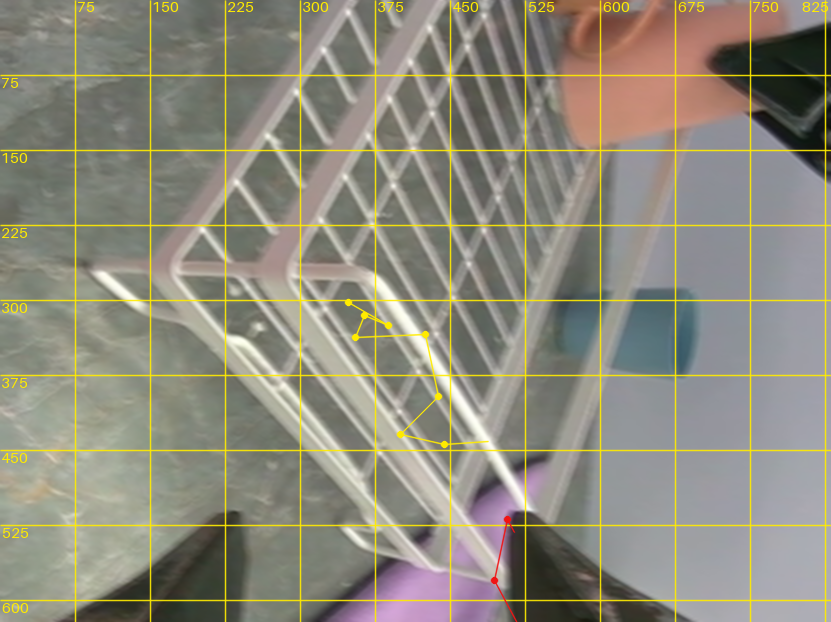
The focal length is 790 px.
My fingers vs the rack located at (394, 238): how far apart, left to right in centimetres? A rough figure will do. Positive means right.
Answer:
1
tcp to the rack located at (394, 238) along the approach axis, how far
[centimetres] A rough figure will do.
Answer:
31
